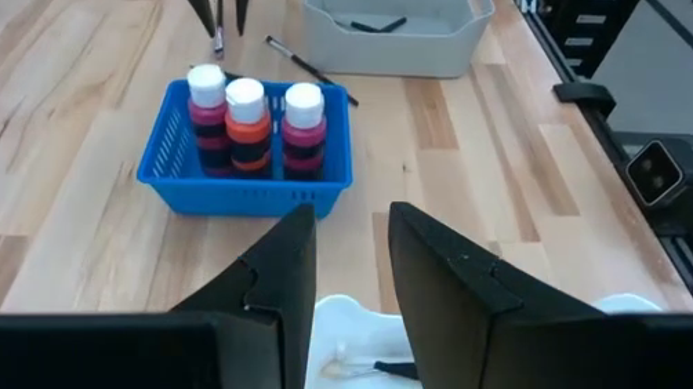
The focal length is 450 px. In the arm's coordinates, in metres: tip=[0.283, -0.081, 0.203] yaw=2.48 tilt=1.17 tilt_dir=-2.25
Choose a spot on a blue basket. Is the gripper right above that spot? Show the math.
Blue basket: at (196, 195)
Going straight down, the gripper lands: below the picture
Offset right in the picture: about -0.094 m
Offset up in the picture: about 0.150 m
Picture right, in the arm's axes = (cos(yaw), sin(yaw)) = (cos(2.48), sin(2.48)) = (-0.789, 0.614)
Picture up, in the arm's axes = (-sin(yaw), cos(yaw)) = (-0.614, -0.789)
Move = offset right * picture right + offset up * picture up = -0.094 * (-0.789, 0.614) + 0.150 * (-0.614, -0.789) = (-0.018, -0.176) m
Target = tip + move = (0.283, -0.081) + (-0.018, -0.176) = (0.265, -0.257) m
Length of the move = sqrt((-0.018)^2 + (-0.176)^2) = 0.177 m
Lined up (within 0.02 m)? 0.177 >= 0.02, so no
